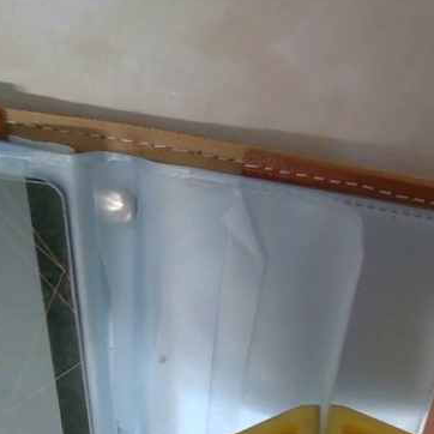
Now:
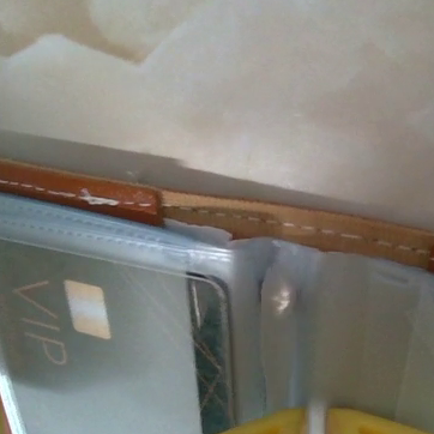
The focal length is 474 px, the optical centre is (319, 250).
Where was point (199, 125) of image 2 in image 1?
[87, 51]
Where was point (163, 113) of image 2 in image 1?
[51, 39]
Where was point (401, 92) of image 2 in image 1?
[264, 24]
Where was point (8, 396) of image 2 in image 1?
out of view
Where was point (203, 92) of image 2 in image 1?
[90, 20]
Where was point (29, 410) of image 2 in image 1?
out of view
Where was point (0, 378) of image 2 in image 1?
out of view
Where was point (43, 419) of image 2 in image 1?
out of view
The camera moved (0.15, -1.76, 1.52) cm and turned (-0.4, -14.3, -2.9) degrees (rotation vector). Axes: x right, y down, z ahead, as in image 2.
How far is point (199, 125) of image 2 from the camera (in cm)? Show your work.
Match in image 1: (87, 51)
Lens distortion: small
Without the rotation = (87, 51) rotated by (0.4, 14.3, 2.9) degrees = (229, 56)
Shift in y = 56 - 125 = -69 px
Pixels from centre = 56 - 250 = -194 px
Depth = (focal length * move down - pixels from centre * move ahead) / shift = (474 * (-1.76) - (-194) * 1.52) / (-69) = (-834.24 - (-294.88)) / (-69) = -539.36 / (-69) = 7.8 cm
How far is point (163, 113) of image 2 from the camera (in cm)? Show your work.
Match in image 1: (51, 39)
Lens distortion: small
Without the rotation = (51, 39) rotated by (0.4, 14.3, 2.9) degrees = (199, 46)
Shift in y = 46 - 113 = -67 px
Pixels from centre = 46 - 250 = -204 px
Depth = (focal length * move down - pixels from centre * move ahead) / shift = (474 * (-1.76) - (-204) * 1.52) / (-67) = (-834.24 - (-310.08)) / (-67) = -524.16 / (-67) = 7.8 cm
